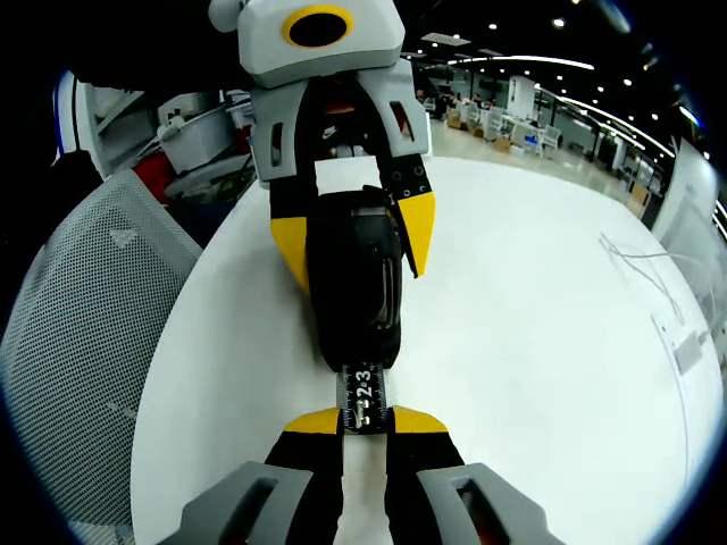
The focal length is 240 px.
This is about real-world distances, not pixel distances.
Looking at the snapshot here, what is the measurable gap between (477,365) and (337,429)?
0.10m

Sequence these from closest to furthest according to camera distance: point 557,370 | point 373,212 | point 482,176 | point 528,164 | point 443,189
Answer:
1. point 373,212
2. point 557,370
3. point 443,189
4. point 482,176
5. point 528,164

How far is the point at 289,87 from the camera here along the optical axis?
0.308ft

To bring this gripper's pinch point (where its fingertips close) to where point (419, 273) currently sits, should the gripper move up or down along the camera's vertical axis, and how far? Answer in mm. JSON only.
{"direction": "up", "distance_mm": 70}

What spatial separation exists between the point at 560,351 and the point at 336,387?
0.552ft

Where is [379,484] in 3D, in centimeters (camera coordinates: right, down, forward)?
(0.7, 10.4, 9.6)

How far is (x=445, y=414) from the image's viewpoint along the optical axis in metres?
0.12

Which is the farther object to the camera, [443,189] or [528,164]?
[528,164]

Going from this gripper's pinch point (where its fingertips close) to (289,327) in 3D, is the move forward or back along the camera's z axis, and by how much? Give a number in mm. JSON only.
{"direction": "forward", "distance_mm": 41}

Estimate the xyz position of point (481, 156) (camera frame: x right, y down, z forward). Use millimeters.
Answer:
(1459, -1684, 2496)

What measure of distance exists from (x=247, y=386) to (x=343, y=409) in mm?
71

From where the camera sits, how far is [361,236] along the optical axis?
10.3 centimetres

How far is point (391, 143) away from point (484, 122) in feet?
14.37

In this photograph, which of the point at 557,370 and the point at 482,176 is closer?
the point at 557,370

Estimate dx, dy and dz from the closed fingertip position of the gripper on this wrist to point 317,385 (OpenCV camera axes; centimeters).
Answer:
(-3.4, -0.2, 1.1)

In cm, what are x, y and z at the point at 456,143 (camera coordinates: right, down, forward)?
(128.2, -207.6, 284.7)

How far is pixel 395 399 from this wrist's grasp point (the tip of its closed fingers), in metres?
0.01

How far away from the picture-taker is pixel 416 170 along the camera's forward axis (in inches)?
4.51

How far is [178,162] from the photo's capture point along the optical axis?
81.6cm

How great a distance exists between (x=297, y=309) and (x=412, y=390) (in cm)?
10.4

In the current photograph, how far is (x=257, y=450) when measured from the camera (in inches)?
4.17

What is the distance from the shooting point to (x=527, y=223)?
0.25 metres

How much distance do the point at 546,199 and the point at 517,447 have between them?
0.40 meters

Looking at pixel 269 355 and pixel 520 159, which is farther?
pixel 520 159

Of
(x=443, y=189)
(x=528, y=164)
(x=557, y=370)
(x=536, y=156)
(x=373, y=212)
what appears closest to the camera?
(x=373, y=212)

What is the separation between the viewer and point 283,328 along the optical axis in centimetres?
16.6

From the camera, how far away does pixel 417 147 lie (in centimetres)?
10.9
